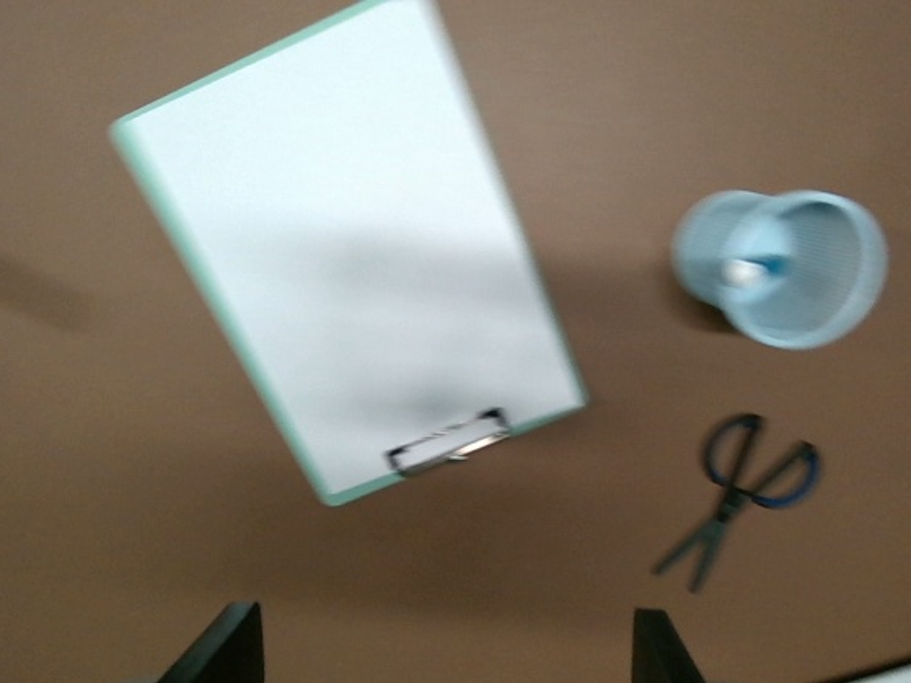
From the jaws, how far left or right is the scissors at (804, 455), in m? 0.263 metres right
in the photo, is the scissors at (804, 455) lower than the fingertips no
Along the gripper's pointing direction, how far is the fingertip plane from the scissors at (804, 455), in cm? 33.7 centimetres
